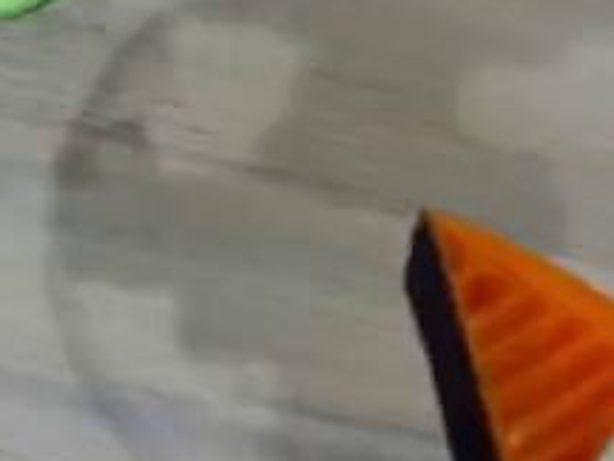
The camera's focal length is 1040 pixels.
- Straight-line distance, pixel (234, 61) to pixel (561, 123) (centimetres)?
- about 13.0cm
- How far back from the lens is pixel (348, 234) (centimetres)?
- about 42.5cm
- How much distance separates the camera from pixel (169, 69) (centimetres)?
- about 40.6cm
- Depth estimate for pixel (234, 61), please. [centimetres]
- about 40.8cm
